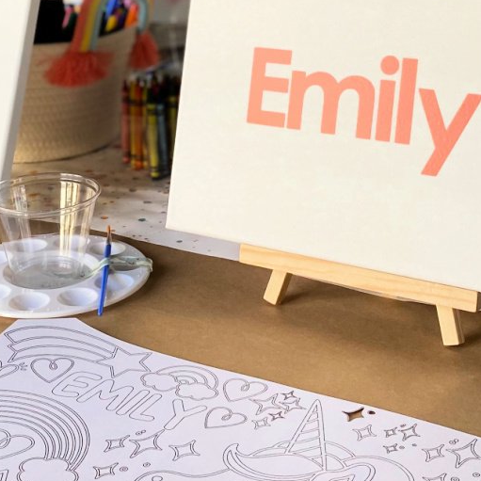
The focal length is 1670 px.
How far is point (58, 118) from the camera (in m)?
1.52
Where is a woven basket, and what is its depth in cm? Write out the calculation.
Pixel: (72, 104)
Edge pixels: (22, 162), (136, 29)
Apparent size = √((136 - 22)² + (162 - 29)²) = 175 px
True size ≈ 16.0 cm
Distance from the camera = focal length × true size / apparent size = 1670 × 16.0 / 175 = 152.7 cm
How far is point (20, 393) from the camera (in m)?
1.13
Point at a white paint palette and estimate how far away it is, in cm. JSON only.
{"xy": [65, 302], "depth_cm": 123.4}
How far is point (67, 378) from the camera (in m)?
1.14
